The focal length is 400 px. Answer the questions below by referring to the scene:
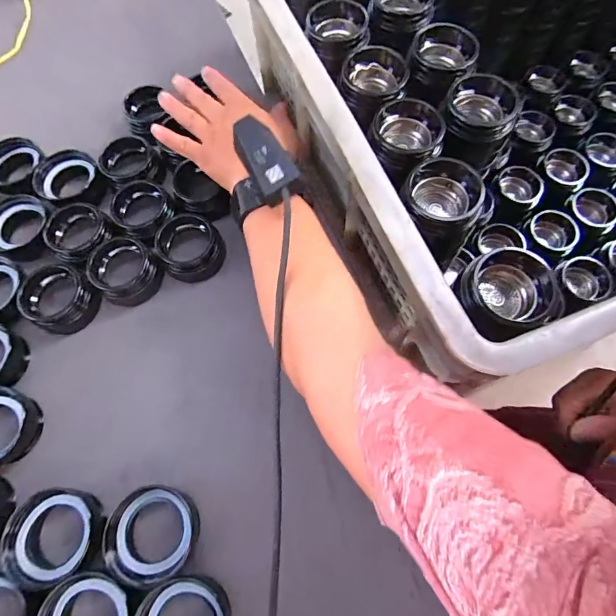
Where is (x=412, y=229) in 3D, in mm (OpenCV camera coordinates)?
(79, -59, 300)

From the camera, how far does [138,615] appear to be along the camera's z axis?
0.272 m

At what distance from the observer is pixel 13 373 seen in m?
0.392

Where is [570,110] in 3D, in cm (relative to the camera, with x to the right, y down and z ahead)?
(38.5, -28.9, 58.5)

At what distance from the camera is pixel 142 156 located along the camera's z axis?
471 mm

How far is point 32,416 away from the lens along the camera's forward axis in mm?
374

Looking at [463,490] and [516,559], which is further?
[463,490]

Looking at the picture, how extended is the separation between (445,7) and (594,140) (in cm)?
28.1

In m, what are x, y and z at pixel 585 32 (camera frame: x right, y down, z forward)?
(0.405, -0.402, 0.581)

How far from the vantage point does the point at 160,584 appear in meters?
0.292

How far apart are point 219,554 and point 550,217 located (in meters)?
0.551

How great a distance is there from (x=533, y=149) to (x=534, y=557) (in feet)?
1.901

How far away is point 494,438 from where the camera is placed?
0.637ft

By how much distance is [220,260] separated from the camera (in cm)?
42.0

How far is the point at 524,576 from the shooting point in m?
0.151

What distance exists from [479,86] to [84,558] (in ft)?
1.688

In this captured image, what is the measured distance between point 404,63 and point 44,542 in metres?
0.534

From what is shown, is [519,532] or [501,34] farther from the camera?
[501,34]

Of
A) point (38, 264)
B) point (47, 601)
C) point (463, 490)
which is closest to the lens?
point (463, 490)

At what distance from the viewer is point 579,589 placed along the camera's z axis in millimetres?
139

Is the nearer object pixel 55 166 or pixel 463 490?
pixel 463 490

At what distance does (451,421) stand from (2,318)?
1.399 ft

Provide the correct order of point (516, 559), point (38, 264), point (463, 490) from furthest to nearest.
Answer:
point (38, 264), point (463, 490), point (516, 559)
